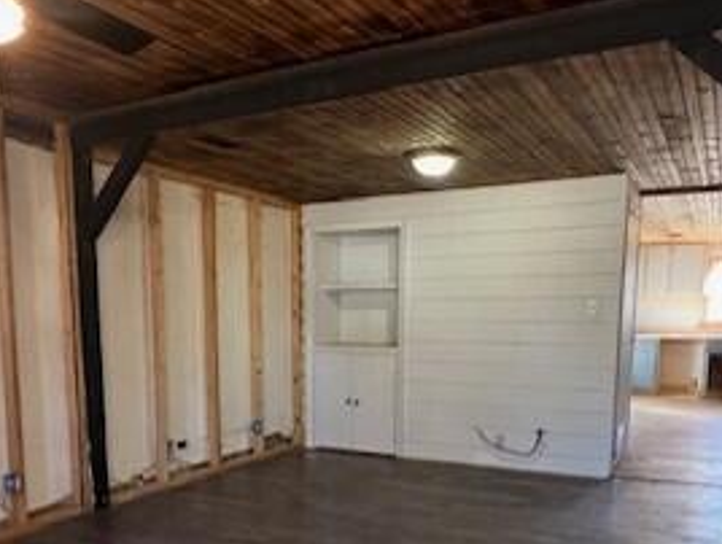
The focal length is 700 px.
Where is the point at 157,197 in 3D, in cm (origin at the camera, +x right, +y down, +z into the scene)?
(-156, -50, 548)

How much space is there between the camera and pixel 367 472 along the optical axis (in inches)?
232

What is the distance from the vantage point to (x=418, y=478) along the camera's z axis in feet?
18.6

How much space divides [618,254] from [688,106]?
181 cm

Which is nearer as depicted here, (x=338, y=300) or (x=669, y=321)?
(x=338, y=300)

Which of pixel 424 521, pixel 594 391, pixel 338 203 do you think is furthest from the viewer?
pixel 338 203

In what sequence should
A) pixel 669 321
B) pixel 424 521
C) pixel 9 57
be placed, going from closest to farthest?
1. pixel 9 57
2. pixel 424 521
3. pixel 669 321

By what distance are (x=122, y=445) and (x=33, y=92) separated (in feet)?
7.98

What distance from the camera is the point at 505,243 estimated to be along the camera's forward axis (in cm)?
631

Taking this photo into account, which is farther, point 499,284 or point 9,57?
point 499,284

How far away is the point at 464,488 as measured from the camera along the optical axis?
5.30m

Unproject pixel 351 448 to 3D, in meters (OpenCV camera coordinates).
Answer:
(-0.10, 1.85, 6.91)

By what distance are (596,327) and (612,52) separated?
293 cm

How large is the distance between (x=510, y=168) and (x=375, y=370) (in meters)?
2.29

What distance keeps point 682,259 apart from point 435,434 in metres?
6.97

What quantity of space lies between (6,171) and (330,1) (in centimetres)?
237

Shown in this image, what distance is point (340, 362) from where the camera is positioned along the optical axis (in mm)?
7051

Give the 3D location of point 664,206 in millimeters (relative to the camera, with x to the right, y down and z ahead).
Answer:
(3299, -609, 8059)

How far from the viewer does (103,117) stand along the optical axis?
4623 mm

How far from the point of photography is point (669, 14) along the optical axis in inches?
121

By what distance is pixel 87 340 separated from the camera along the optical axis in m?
4.66

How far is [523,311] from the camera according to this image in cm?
618

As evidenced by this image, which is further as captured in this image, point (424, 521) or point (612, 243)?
point (612, 243)
